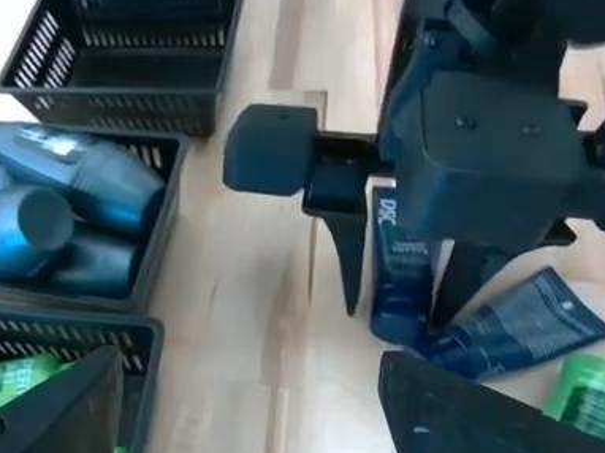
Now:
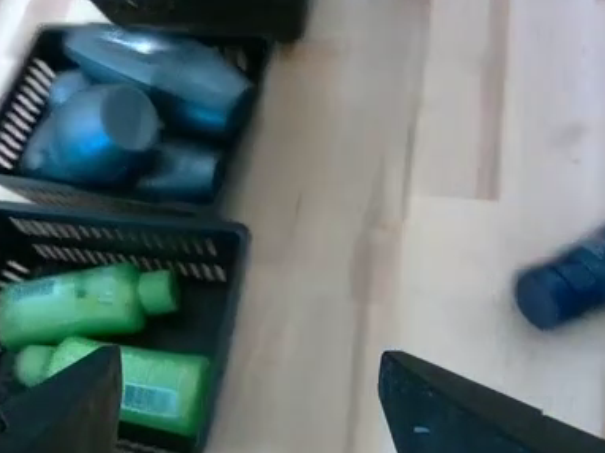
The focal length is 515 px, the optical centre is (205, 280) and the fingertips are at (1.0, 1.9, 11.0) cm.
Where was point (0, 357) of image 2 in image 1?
out of view
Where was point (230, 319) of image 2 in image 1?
[148, 407]
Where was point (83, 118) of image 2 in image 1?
[1, 218]
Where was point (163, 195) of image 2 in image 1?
[80, 289]
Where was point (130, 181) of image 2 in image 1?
[47, 275]
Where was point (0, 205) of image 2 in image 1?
out of view
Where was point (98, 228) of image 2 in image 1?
[16, 322]
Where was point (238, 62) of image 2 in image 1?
[153, 160]
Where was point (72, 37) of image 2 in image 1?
out of view
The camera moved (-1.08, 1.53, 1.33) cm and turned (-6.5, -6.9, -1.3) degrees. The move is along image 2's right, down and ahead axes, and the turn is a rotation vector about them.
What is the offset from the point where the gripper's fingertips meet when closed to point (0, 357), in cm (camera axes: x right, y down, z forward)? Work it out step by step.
Match in image 1: out of view, so can't triangulate
Depth ~ 28.6 cm
Right of the camera = (x - centre x) * depth / focal length = (0 - 205) * 28.6 / 515 = -11.4 cm
Down from the camera = (y - centre y) * depth / focal length = (357 - 280) * 28.6 / 515 = 4.3 cm
From the fingertips = (right, down, depth) - fingertips = (-11.4, 4.3, 28.6) - (1.0, 1.9, 11.0) = (-12.4, 2.4, 17.6) cm
Between the fingers? no
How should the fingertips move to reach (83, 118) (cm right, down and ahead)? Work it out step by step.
Match in image 1: (1, 218)
Lens distortion: small
Without the rotation = (1, 218) rotated by (6.5, 6.9, 1.3) degrees = (69, 157)
Disparity in y = 157 - 118 = 39 px
Pixels from centre = 157 - 280 = -123 px
Depth = (focal length * move down - pixels from centre * move ahead) / disparity = (515 * 1.53 - (-123) * 1.33) / 39 = (787.95 - (-163.59)) / 39 = 951.54 / 39 = 24.4 cm
Right of the camera = (x - centre x) * depth / focal length = (83 - 205) * 24.4 / 515 = -5.8 cm
Down from the camera = (y - centre y) * depth / focal length = (118 - 280) * 24.4 / 515 = -7.7 cm
From the fingertips = (right, down, depth) - fingertips = (-5.8, -7.7, 24.4) - (1.0, 1.9, 11.0) = (-6.8, -9.6, 13.4) cm
Between the fingers? no
